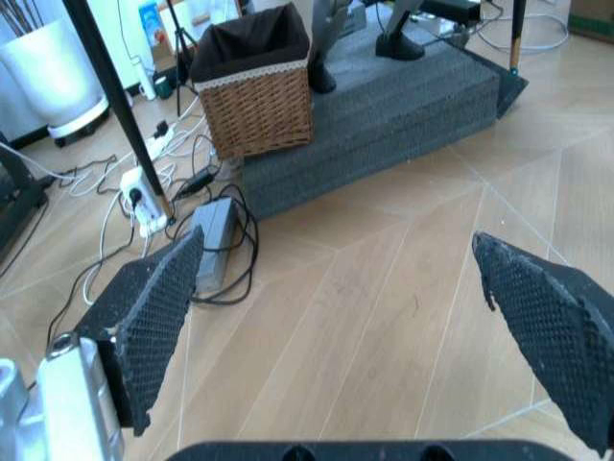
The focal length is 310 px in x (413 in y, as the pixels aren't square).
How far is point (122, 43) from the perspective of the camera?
2196 millimetres

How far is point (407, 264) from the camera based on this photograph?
0.700m

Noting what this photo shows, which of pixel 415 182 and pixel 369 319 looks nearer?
pixel 369 319

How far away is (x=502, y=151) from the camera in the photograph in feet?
2.746

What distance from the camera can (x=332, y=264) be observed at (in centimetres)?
76.1

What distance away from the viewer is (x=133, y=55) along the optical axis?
2.234 metres

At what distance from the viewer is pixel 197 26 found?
1.968 meters

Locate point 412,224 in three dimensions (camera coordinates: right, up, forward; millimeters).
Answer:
(267, 10, 770)

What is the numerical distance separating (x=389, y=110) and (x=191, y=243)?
0.885 metres

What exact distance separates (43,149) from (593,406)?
9.369 feet

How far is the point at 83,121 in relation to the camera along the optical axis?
1.984 meters

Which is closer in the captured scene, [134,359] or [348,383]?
[134,359]

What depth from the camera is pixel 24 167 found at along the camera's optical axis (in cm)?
145.0

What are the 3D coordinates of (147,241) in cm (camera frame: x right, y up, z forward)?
(-53.3, -3.1, 104.9)

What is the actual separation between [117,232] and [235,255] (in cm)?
57.4

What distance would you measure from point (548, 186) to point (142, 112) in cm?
215.2

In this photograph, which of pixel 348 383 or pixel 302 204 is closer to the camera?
pixel 348 383

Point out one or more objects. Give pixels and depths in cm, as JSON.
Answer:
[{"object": "grey platform", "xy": [403, 115], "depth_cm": 87.4}, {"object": "wicker basket", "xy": [255, 86], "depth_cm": 82.3}]
